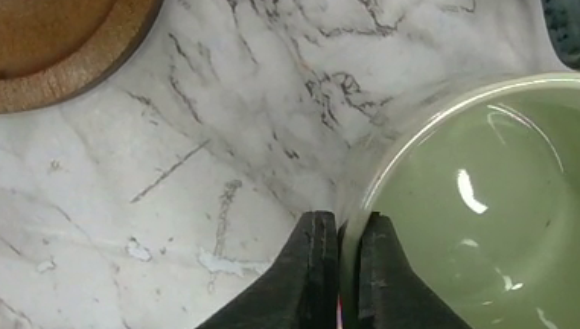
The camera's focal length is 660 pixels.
Is point column 296, row 46 further back in the scene than point column 308, row 317?
yes
Is the pale green mug at column 550, row 215 further back in the scene than point column 256, row 267?
no
Is point column 264, row 239 further back in the scene than point column 384, row 293?
yes
What's the z-distance of point column 564, row 46 from the camera?
0.169 m
Find the depth of point column 471, row 288.
0.192 m
If you stretched a string from point column 308, row 317 straight to the pale green mug at column 550, row 215, how long would it be?
0.125 m
Q: distance between point column 384, row 293 and point column 564, row 46?
0.108 m
